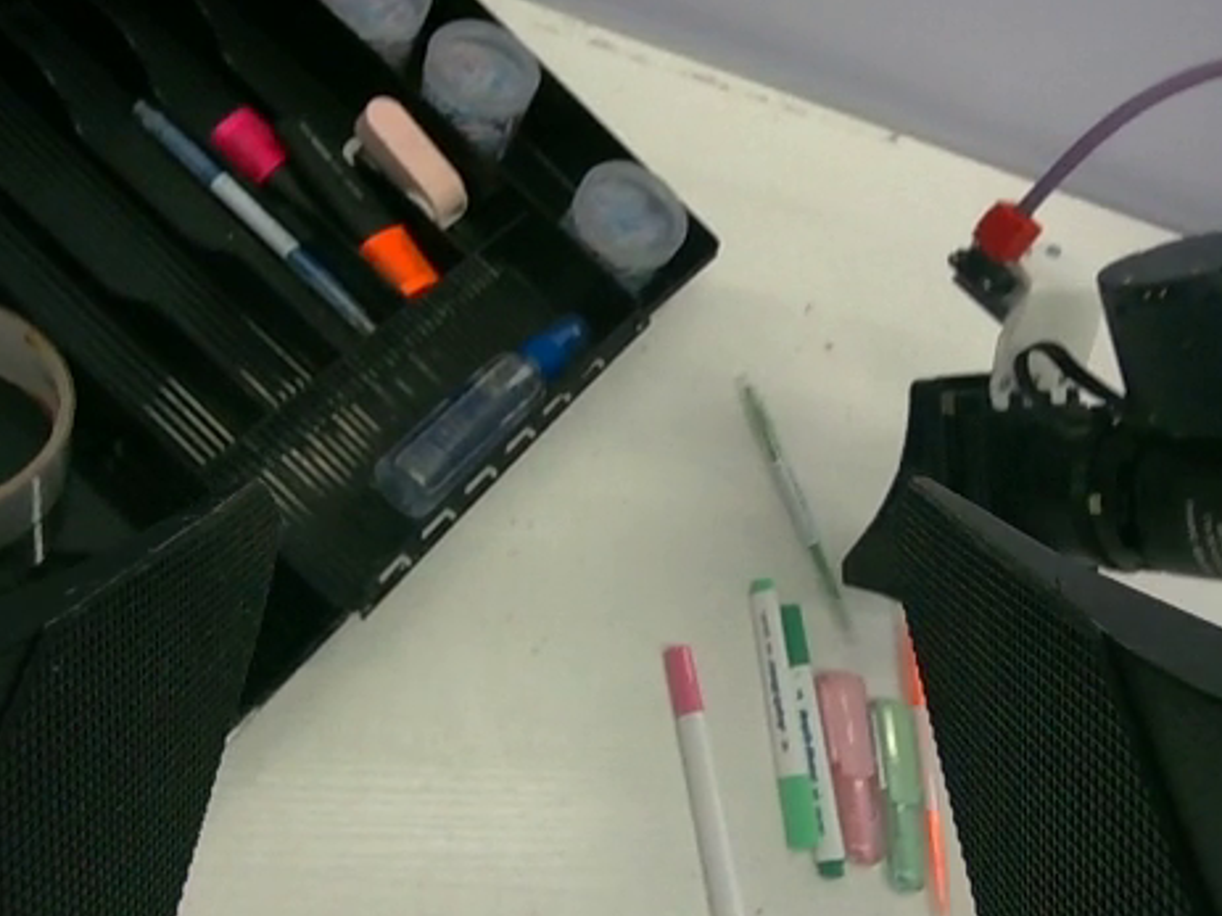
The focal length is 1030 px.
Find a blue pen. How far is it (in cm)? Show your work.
Pixel: (249, 215)
Opposite edges: (135, 104), (374, 328)
Apparent size = sqrt((374 - 135)**2 + (328 - 104)**2) = 328 px
Physical size ~ 15.2 cm
Distance = focal length * physical size / apparent size = 1030 * 15.2 / 328 = 47.7 cm
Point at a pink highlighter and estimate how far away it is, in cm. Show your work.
Pixel: (851, 764)
Opposite edges: (837, 671), (870, 863)
Apparent size = sqrt((870 - 837)**2 + (863 - 671)**2) = 195 px
Physical size ~ 8.5 cm
Distance = focal length * physical size / apparent size = 1030 * 8.5 / 195 = 44.9 cm
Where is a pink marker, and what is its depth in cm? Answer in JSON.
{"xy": [249, 146], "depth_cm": 48.0}
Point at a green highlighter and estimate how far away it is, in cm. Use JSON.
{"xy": [898, 790], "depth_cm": 48.0}
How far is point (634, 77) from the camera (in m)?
0.656
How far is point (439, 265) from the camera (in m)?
0.496
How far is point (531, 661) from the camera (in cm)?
44.2
